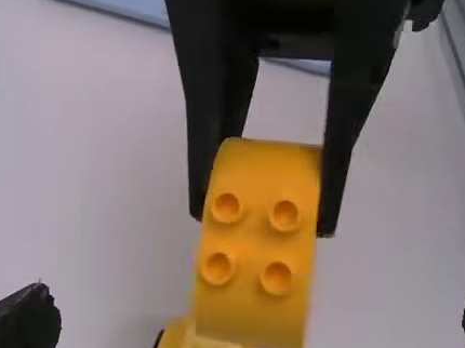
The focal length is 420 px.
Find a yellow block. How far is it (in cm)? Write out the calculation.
Location: (255, 259)
Edges: (246, 344), (269, 141)
Size in the image = sqrt((269 - 246)^2 + (344 - 141)^2) = 204 px
Real size ≈ 5.7 cm
Depth = focal length * real size / size in the image = 420 * 5.7 / 204 = 11.7 cm
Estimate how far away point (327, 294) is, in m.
0.304
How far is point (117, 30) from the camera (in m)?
0.459
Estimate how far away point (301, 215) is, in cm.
10.8
